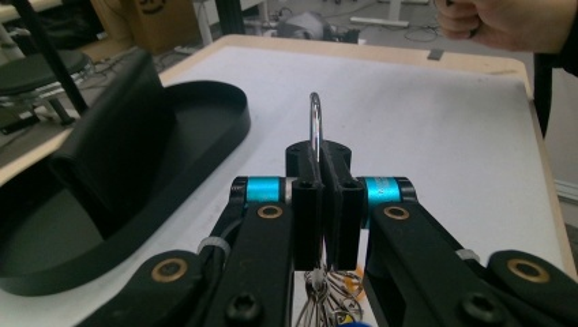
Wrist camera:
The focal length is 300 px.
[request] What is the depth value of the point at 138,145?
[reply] It's 28.2 cm away.
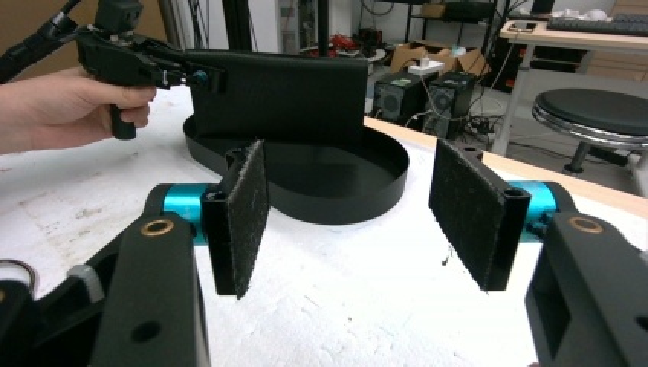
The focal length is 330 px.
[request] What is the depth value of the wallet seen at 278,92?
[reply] It's 34.4 cm away.
